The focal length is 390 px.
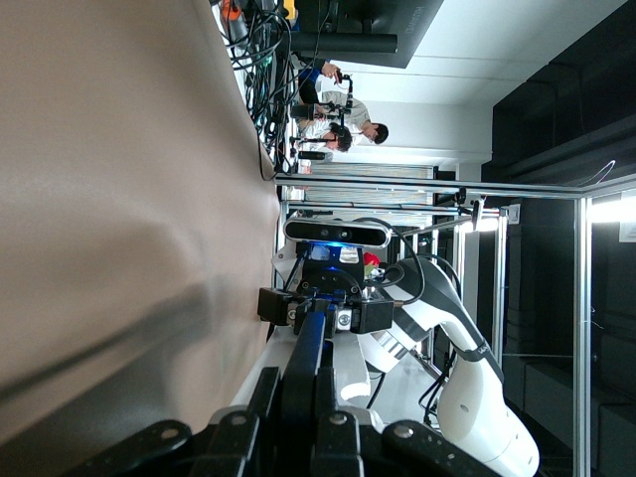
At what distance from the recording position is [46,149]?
21.6cm

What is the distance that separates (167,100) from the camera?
0.382 metres

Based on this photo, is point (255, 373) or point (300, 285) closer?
point (255, 373)

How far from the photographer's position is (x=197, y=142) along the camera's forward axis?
1.599 ft

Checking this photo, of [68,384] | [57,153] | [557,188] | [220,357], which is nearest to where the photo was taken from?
[57,153]

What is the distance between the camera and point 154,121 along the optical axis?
1.167ft

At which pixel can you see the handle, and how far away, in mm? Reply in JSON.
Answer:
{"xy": [304, 369], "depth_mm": 151}

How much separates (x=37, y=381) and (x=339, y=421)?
0.651ft

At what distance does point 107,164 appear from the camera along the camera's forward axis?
0.280 m

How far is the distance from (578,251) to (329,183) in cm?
97.4

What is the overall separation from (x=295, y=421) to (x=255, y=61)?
676 mm

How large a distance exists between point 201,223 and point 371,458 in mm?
456

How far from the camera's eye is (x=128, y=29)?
11.79 inches

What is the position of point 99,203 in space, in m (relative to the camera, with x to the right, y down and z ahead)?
(-0.158, -0.028, 0.272)

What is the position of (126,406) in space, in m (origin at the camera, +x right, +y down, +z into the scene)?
(-0.168, 0.142, 0.330)

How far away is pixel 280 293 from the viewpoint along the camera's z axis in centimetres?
34.7

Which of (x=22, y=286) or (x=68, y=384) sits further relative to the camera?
(x=68, y=384)

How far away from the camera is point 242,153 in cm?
79.9
